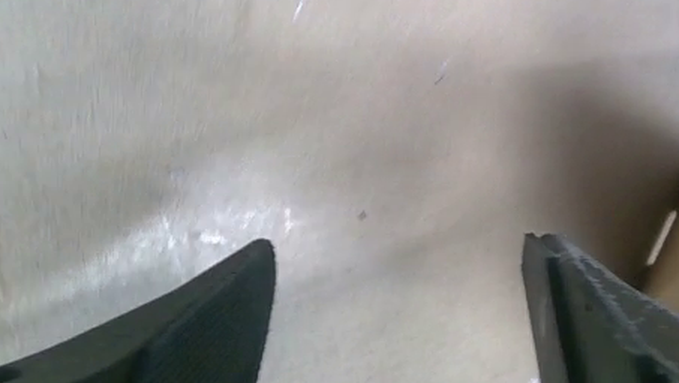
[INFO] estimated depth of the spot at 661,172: 302 millimeters
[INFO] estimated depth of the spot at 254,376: 138 millimeters
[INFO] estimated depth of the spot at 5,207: 154 millimeters
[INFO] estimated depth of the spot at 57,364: 85 millimeters
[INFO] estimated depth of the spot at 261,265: 141 millimeters
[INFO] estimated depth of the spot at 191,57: 166 millimeters
